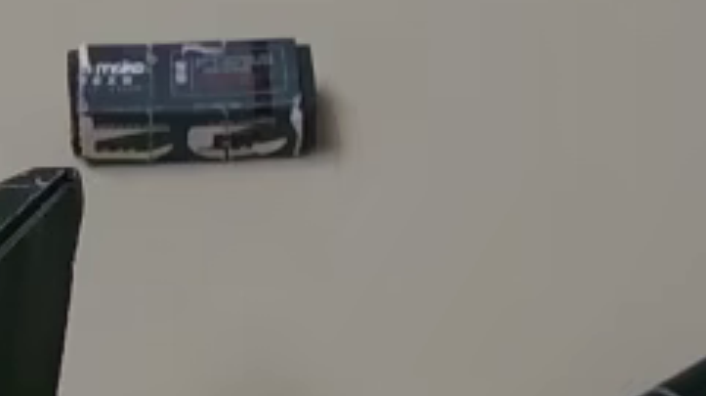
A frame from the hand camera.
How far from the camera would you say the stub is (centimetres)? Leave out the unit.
19.5

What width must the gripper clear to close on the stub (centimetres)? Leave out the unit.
2.0

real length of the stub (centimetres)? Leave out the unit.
4.1

